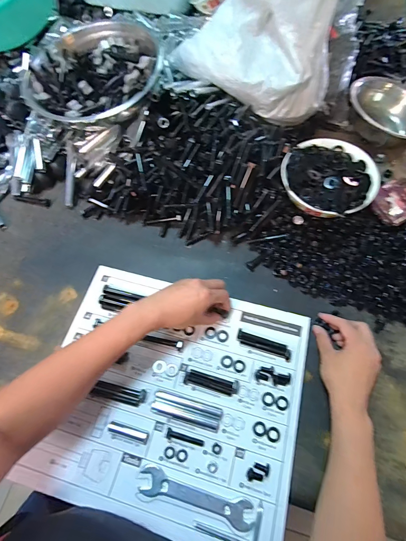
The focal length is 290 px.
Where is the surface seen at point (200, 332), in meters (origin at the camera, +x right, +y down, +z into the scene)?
(-0.005, 0.102, 0.484)

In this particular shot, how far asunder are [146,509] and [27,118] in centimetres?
71.1

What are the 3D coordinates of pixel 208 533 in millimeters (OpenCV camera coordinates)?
(6, 330, 369)

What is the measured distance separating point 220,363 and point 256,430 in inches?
4.11

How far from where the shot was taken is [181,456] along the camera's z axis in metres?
0.408

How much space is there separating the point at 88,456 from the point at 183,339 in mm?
205

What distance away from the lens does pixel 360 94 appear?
0.656 meters

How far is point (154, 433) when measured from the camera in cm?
42.1

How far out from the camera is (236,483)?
392mm

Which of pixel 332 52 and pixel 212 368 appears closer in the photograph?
pixel 212 368

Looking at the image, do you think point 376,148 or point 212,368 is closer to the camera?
point 212,368

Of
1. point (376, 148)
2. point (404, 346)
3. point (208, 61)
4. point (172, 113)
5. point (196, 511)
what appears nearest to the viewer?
point (196, 511)

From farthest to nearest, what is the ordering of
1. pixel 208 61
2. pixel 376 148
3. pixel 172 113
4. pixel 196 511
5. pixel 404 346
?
1. pixel 376 148
2. pixel 172 113
3. pixel 208 61
4. pixel 404 346
5. pixel 196 511

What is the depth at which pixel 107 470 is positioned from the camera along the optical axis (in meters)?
0.402

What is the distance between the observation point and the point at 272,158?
500 millimetres

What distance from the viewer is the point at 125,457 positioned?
409mm

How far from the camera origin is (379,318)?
48.6 centimetres

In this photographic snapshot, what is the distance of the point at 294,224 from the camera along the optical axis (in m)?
0.509

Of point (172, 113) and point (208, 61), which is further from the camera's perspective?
point (172, 113)

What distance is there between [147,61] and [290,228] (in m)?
0.382

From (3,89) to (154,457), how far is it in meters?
0.745

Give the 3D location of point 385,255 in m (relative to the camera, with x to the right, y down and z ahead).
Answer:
(0.305, -0.025, 0.490)

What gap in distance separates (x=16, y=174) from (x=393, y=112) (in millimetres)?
832
